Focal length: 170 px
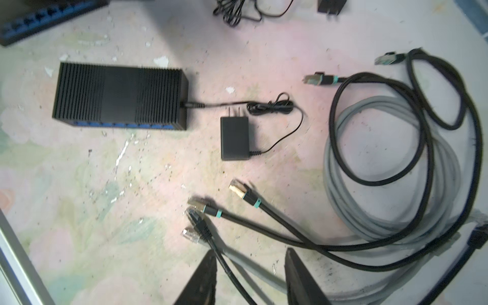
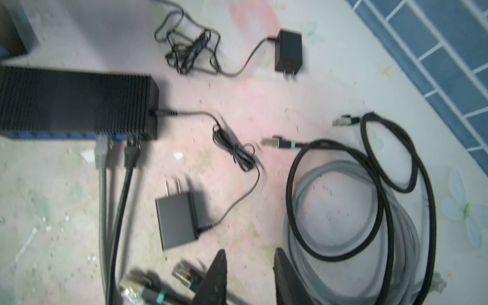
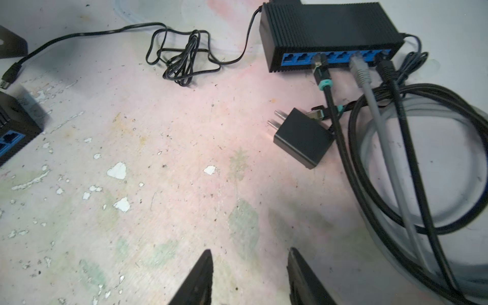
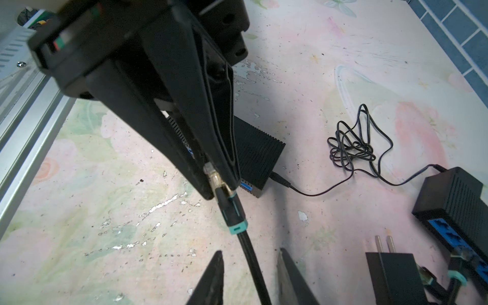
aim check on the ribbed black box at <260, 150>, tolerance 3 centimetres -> Yep
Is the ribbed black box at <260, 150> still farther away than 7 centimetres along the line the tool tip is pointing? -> Yep
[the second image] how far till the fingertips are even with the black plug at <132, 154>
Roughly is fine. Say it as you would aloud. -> Eleven centimetres
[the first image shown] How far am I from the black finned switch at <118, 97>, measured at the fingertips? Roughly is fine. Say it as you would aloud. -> Twenty-two centimetres
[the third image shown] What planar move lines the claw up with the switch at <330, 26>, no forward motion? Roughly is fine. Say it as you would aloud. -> Right by nine centimetres / up by twelve centimetres
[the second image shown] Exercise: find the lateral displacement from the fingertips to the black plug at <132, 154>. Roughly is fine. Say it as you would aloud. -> Left by twelve centimetres
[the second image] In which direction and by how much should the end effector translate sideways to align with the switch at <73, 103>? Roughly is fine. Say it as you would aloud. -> Left by eighteen centimetres
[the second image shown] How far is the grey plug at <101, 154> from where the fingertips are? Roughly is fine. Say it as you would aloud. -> Eighteen centimetres
